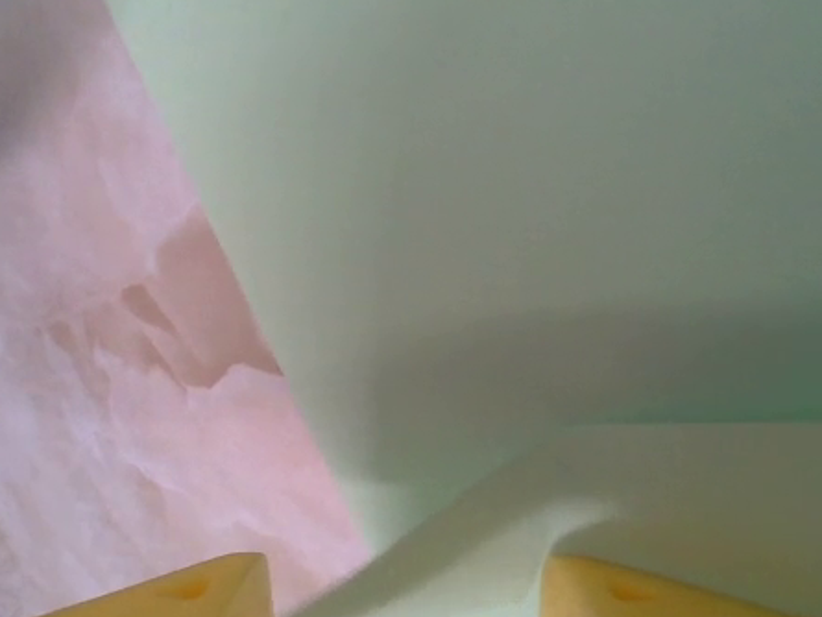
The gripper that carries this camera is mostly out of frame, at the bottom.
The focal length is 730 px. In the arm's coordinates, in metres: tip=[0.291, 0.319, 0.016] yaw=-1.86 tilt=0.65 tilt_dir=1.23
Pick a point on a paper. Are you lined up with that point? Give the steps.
Paper: at (593, 139)
Going straight down, the gripper lands at: (445, 555)
Offset right in the image ≈ 0.015 m
Offset up in the image ≈ 0.058 m
Image right, in the arm's axes = (cos(yaw), sin(yaw)) = (cos(-1.86), sin(-1.86)) = (-0.285, -0.958)
Image up, in the arm's axes = (-sin(yaw), cos(yaw)) = (0.958, -0.285)
Move = offset right * image right + offset up * image up = 0.015 * (-0.285, -0.958) + 0.058 * (0.958, -0.285) = (0.051, -0.031) m
Goal = tip + move = (0.291, 0.319) + (0.051, -0.031) = (0.342, 0.288) m
Distance to move = sqrt(0.051^2 + (-0.031)^2) = 0.060 m
Lined up (within 0.02 m)? 0.060 >= 0.02, so no
